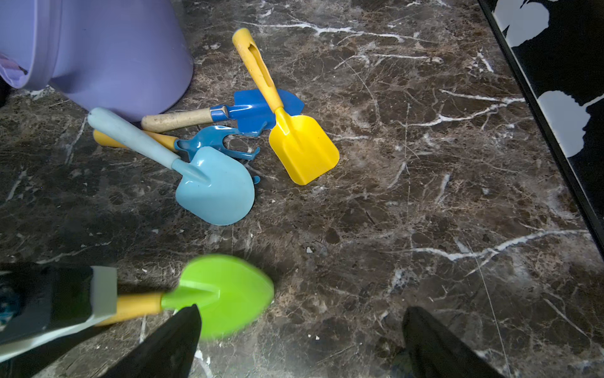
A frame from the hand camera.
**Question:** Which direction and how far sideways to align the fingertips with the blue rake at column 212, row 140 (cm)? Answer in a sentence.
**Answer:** The left/right displacement of the blue rake at column 212, row 140 relative to the tool tip is 11.4cm to the left.

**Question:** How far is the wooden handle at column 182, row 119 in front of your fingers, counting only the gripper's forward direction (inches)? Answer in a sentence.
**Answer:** The wooden handle at column 182, row 119 lies ahead of the gripper tips, along the gripper axis, by 8.7in.

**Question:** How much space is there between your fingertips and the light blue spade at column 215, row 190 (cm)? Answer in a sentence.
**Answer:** The separation between the fingertips and the light blue spade at column 215, row 190 measures 19.5cm.

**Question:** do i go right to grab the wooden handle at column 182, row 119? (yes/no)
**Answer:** no

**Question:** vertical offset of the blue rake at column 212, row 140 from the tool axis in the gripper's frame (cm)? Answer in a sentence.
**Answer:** For the arm to point straight at the blue rake at column 212, row 140, its up/down shift in the gripper frame is 2.3cm up.

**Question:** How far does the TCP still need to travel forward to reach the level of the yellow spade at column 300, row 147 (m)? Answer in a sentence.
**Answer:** In the pointing direction, the distance still to close between the jaws and the yellow spade at column 300, row 147 is 0.202m.

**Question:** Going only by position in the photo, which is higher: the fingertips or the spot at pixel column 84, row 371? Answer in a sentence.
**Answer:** In the photo, the fingertips appear higher than the spot at pixel column 84, row 371.

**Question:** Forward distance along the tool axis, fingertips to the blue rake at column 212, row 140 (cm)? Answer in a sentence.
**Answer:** Only counting the approach direction, the blue rake at column 212, row 140 is forward of the fingertip plane by 21.1cm.

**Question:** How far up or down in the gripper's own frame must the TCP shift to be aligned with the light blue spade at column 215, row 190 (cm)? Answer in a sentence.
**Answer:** The up/down offset of the light blue spade at column 215, row 190 from the tool axis, in the tool frame, is 2.1cm down.

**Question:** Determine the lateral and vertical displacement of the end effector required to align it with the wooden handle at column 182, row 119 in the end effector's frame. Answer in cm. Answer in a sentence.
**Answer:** The sideways and vertical offset from the gripper's axis to the wooden handle at column 182, row 119 is 15.3cm to the left and 4.6cm up.

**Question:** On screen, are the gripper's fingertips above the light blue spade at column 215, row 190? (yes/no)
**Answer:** No.

